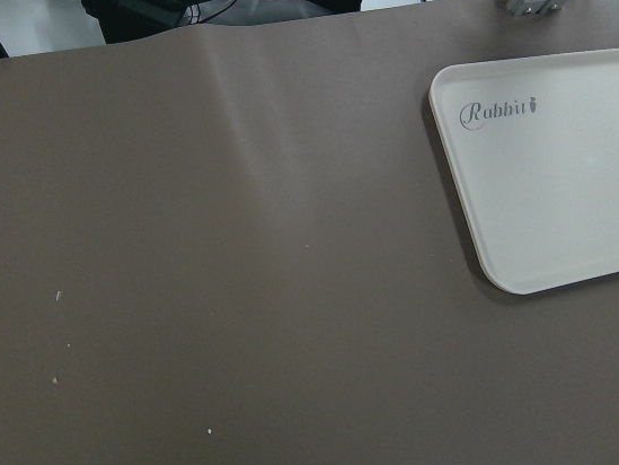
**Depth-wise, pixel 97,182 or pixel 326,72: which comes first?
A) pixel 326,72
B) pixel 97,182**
B

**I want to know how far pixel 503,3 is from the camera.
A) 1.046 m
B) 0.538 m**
B

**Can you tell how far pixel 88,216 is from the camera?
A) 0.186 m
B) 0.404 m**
B

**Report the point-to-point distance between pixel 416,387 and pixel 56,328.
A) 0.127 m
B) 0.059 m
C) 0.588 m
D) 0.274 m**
D

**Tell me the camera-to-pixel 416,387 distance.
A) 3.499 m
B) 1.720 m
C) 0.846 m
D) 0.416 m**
D

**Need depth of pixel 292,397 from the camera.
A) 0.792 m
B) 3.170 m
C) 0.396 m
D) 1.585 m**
C

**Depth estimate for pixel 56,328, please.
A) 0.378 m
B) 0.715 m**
A

